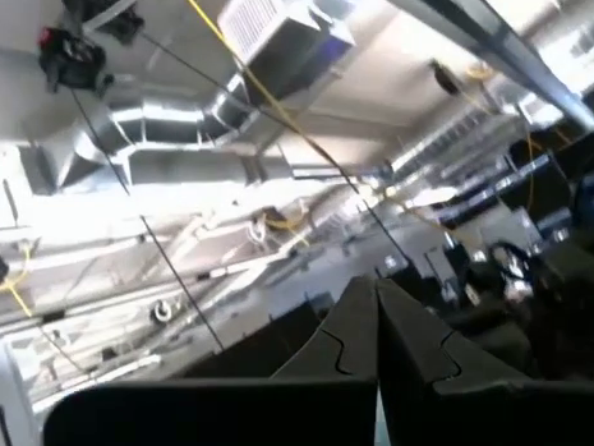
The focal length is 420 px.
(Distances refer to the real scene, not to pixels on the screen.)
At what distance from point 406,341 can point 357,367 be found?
1.4 centimetres

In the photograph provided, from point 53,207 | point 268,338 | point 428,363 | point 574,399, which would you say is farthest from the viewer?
point 268,338

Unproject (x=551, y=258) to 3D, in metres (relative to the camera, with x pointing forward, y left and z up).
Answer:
(0.284, -0.187, -0.026)

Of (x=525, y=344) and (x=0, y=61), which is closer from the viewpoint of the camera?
(x=525, y=344)

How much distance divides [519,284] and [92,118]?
2.691 m

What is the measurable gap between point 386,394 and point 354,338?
0.98 inches

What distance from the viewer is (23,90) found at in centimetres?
249.7

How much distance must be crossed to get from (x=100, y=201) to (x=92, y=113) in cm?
70.9

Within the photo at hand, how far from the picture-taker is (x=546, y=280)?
28.0 centimetres

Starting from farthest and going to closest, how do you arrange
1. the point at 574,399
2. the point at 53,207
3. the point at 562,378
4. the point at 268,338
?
1. the point at 268,338
2. the point at 53,207
3. the point at 562,378
4. the point at 574,399

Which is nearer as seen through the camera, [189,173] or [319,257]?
[189,173]

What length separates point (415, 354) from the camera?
0.066 metres

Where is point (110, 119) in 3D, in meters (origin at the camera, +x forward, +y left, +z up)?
(2.509, 1.065, 0.595)

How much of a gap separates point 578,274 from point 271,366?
11.526 feet

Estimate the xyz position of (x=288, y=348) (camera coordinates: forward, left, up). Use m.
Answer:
(3.552, 0.070, -1.070)

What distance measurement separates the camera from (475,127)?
429.7cm

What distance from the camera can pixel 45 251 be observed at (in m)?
3.626

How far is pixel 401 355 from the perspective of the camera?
2.89 inches

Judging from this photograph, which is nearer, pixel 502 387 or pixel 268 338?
pixel 502 387

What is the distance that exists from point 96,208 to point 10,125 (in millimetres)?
707

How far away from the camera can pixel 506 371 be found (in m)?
0.059

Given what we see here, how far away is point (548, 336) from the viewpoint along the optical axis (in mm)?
271

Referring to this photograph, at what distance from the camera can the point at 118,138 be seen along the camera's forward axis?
2.617m
